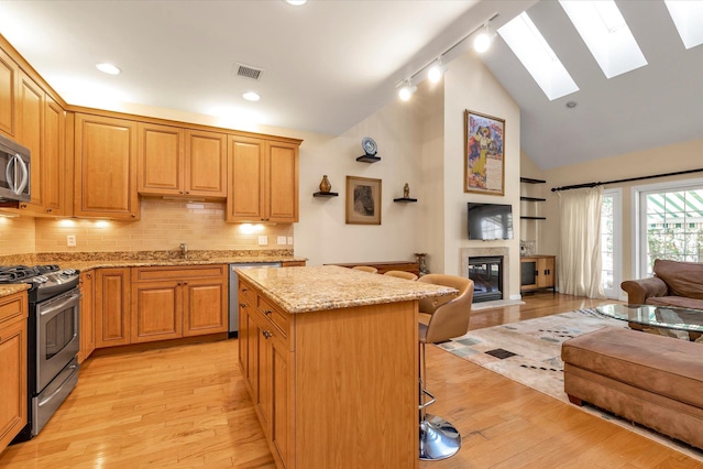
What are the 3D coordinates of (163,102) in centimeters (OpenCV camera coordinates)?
(-215, -150, 376)

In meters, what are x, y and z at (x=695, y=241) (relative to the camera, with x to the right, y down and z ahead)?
(5.42, 0.11, 5.20)

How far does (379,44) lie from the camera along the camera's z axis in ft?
8.46

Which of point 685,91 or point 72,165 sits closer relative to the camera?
point 72,165

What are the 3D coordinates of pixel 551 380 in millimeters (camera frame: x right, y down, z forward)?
(1641, 1196, 2702)

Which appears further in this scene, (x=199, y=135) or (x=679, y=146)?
(x=679, y=146)

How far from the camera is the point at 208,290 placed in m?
3.62

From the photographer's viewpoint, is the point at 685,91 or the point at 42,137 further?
the point at 685,91

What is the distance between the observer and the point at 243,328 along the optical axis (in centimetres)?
243

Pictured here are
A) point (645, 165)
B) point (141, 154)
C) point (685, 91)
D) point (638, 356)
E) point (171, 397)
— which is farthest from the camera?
point (645, 165)

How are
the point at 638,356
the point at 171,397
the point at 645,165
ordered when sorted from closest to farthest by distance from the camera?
1. the point at 638,356
2. the point at 171,397
3. the point at 645,165

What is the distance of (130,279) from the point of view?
330 cm

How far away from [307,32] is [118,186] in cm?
260

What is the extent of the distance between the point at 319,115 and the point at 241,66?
1325mm

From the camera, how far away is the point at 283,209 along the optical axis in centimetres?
430

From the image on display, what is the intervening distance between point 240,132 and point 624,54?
555 cm

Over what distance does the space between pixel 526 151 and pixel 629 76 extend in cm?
232

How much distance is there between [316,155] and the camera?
16.2 feet

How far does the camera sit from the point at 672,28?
411 centimetres

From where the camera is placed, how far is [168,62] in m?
2.86

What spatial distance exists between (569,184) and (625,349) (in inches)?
218

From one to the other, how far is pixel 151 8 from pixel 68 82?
1826 mm

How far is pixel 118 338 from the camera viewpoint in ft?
10.8
